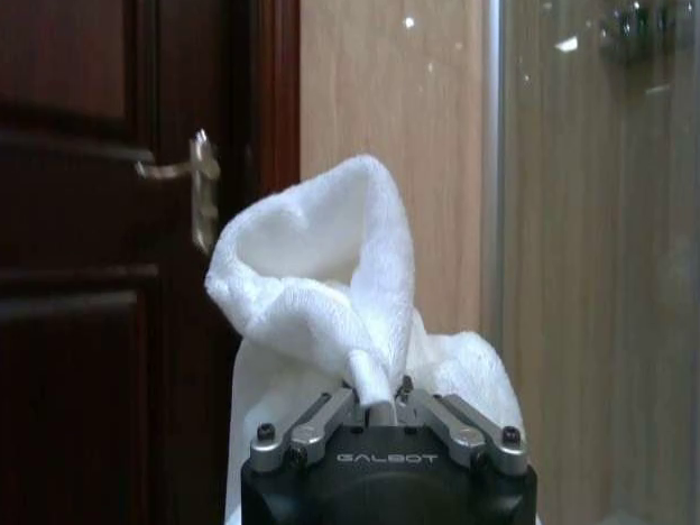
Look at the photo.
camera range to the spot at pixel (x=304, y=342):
20.5 cm
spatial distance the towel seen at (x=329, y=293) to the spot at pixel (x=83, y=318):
51.6 cm
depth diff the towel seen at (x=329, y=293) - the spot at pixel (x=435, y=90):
-58.2 cm
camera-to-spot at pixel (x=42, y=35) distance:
51.6 cm
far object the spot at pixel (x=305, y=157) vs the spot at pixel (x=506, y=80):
the spot at pixel (x=506, y=80)
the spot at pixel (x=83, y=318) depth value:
54.9 cm
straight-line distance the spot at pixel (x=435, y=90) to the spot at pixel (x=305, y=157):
33.8 cm
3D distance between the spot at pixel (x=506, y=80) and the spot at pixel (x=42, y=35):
87.0 cm
